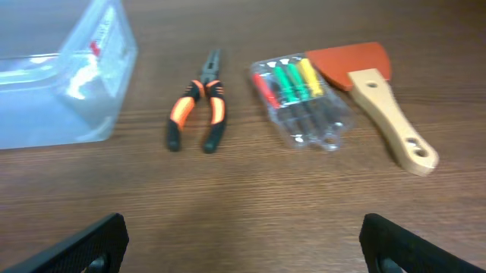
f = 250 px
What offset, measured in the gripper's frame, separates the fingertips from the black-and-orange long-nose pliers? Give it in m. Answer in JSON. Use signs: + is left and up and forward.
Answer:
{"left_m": 0.043, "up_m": 0.003, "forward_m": 0.212}
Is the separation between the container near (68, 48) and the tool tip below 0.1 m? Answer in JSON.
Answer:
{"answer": false}
